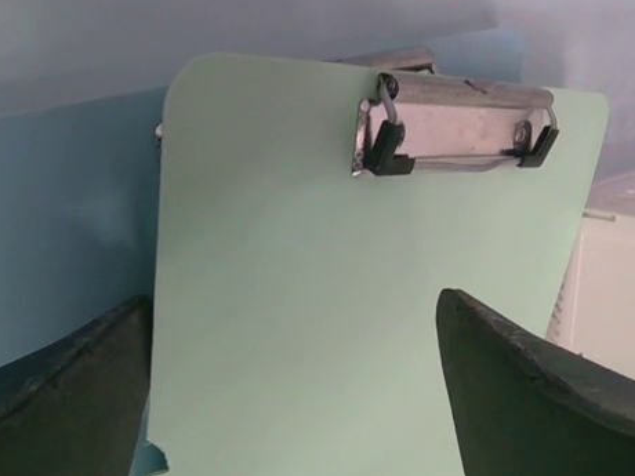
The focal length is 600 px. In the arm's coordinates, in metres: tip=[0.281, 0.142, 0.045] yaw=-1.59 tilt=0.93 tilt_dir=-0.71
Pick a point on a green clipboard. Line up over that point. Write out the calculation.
Green clipboard: pixel (287, 188)
Where the gripper would land: (255, 289)
Error right in the image ≈ 0.007 m
Error up in the image ≈ 0.027 m
Image right, in the arm's axes = (cos(yaw), sin(yaw)) = (cos(-1.59), sin(-1.59)) = (-0.019, -1.000)
Image up, in the arm's axes = (-sin(yaw), cos(yaw)) = (1.000, -0.019)
Move = error right × image right + error up × image up = 0.007 × (-0.019, -1.000) + 0.027 × (1.000, -0.019) = (0.027, -0.008) m
Target = tip + move = (0.281, 0.142) + (0.027, -0.008) = (0.308, 0.134) m
Distance to move = √(0.027² + (-0.008)²) = 0.028 m
Already lined up (within 0.02 m)? 0.028 ≥ 0.02, so no
